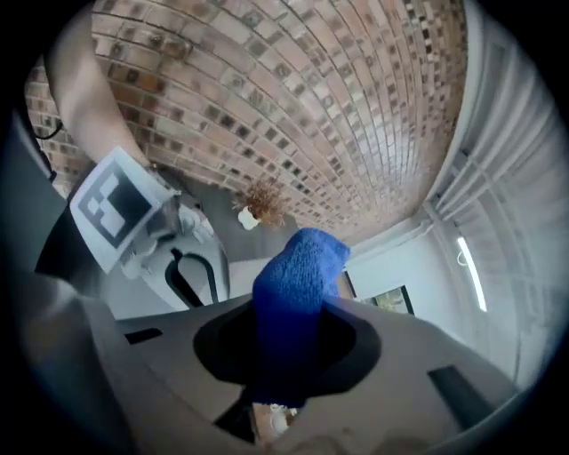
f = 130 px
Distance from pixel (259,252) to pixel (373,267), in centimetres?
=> 338.8 centimetres.
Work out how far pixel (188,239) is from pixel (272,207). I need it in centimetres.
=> 43.7 centimetres.
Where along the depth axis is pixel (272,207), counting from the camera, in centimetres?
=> 54.9 centimetres.
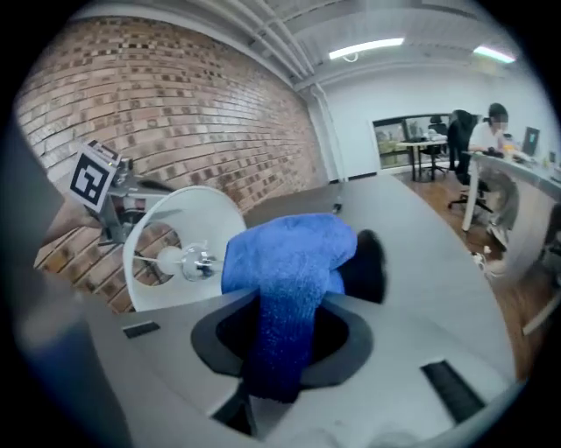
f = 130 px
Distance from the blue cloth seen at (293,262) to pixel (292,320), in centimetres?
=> 3.9 centimetres.
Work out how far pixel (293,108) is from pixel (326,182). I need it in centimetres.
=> 184.5 centimetres.
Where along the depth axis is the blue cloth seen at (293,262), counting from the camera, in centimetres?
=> 8.6 centimetres.
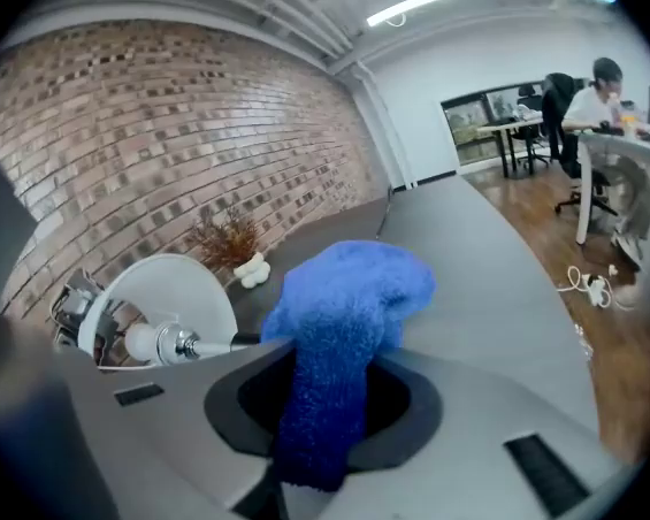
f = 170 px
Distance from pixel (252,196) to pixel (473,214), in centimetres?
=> 82.8 centimetres.
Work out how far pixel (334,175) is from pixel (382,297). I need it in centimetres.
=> 152.1 centimetres.
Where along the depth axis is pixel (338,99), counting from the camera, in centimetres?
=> 188.6 centimetres.
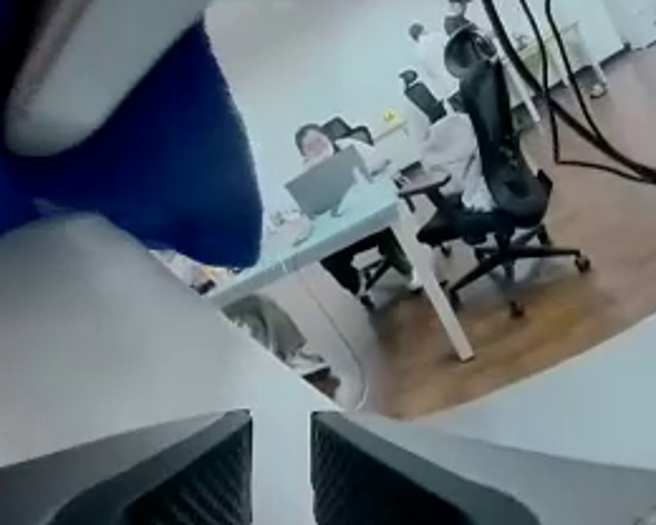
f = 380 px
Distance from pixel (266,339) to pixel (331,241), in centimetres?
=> 90.6 centimetres.
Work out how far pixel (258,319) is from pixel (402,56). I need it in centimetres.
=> 334.3 centimetres.
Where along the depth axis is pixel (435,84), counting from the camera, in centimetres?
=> 387.3 centimetres.
